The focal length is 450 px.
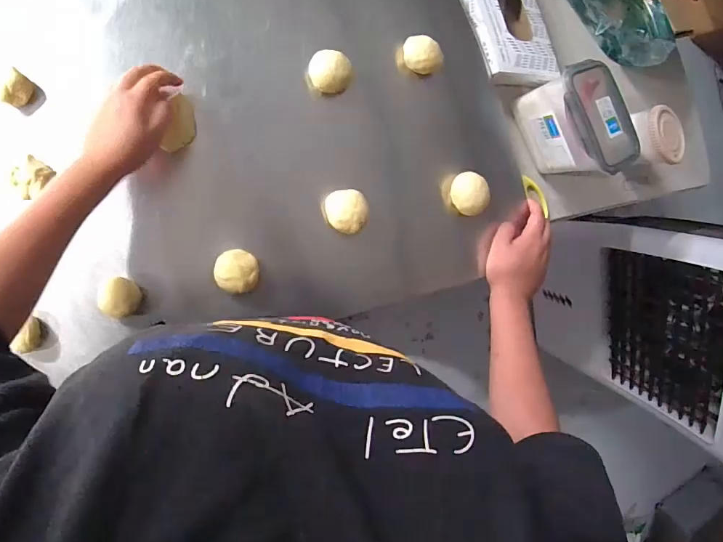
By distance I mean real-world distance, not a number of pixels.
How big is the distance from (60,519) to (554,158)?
0.614m

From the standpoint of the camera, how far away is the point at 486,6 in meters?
0.501

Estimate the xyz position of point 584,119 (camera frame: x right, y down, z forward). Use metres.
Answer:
(0.268, -0.177, 0.448)

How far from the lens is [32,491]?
108mm

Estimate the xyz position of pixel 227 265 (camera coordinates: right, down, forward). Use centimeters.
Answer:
(-13.6, -0.7, 43.9)

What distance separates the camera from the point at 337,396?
0.215 metres

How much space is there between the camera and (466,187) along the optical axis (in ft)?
1.599

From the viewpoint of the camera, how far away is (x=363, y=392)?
0.224 meters

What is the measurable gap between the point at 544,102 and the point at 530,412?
0.362 meters

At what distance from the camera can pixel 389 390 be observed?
0.751 ft

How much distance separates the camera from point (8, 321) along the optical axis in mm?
274

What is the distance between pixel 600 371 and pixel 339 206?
107.5 cm

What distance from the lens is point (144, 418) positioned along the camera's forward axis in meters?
0.151

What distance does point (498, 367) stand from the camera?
46.2cm

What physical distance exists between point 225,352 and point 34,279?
0.742 feet

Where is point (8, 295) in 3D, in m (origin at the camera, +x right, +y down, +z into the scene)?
(-0.270, 0.011, 0.267)
